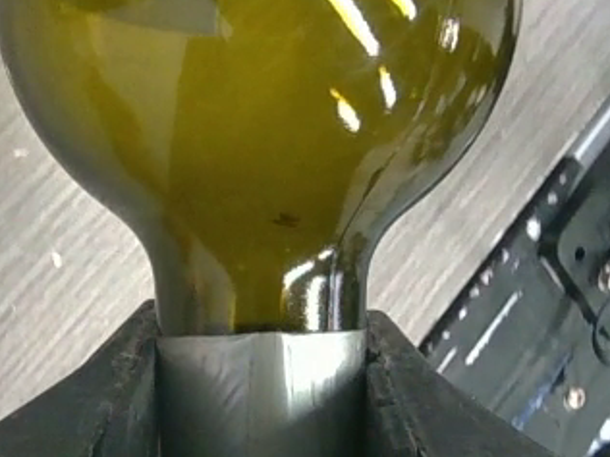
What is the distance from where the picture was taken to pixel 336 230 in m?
0.108

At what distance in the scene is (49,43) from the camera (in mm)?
99

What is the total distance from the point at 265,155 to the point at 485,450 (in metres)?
0.041

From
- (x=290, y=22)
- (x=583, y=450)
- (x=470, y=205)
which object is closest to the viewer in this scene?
(x=290, y=22)

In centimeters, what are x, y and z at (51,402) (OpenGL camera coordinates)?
(-3.0, -2.1, -9.8)

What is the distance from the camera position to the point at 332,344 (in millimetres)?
112

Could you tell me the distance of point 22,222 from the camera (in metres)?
0.240

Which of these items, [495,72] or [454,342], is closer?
[495,72]

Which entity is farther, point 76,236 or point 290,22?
point 76,236

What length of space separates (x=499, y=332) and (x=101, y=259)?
0.174 meters

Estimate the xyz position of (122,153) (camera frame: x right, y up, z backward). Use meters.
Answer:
(-0.022, 0.009, -0.101)

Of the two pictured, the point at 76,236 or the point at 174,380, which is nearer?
the point at 174,380

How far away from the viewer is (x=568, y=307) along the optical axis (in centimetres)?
36.6

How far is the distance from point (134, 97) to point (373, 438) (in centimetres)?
5.2

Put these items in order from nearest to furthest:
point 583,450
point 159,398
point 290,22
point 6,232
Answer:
point 290,22 → point 159,398 → point 6,232 → point 583,450

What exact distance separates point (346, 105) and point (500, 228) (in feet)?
0.852

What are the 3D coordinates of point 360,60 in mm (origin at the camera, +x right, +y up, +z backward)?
(6, 19, -97)

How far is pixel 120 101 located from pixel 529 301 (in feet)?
0.940

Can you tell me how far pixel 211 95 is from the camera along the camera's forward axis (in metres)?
0.095

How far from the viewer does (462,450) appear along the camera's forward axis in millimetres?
83

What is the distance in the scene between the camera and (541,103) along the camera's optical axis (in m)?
0.351

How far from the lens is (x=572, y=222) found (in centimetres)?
35.5

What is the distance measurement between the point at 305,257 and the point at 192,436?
0.028 metres
